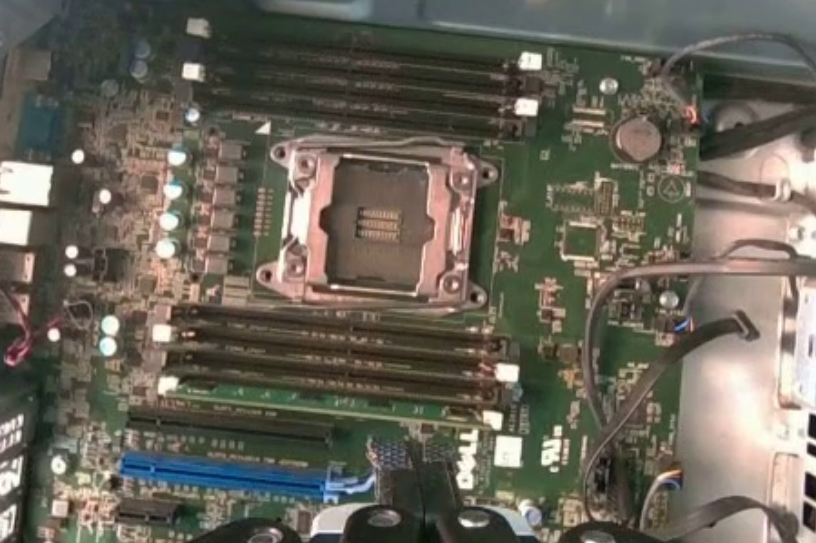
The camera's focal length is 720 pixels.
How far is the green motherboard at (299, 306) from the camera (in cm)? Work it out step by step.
Actual size: about 24.8 cm
Edges: (32, 305), (585, 308)
Apparent size = sqrt((585 - 32)^2 + (308 - 305)^2) = 553 px
Depth = focal length * actual size / apparent size = 720 * 24.8 / 553 = 32.3 cm
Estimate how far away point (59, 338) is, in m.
0.322
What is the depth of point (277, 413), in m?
0.320
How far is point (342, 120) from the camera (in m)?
0.329
